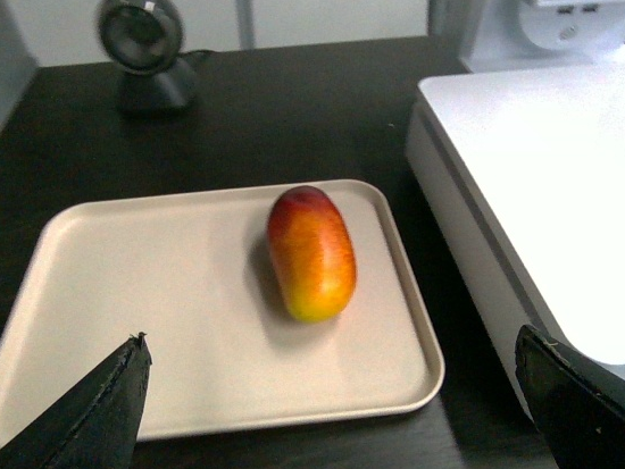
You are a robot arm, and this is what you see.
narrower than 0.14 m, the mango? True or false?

true

